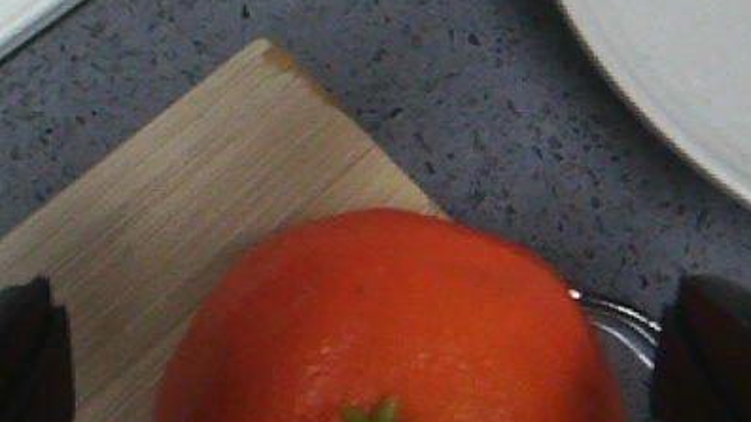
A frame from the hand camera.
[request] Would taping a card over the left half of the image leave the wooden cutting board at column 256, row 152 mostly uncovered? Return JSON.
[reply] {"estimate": "no"}
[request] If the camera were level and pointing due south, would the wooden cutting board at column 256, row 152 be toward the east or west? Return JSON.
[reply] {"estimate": "east"}
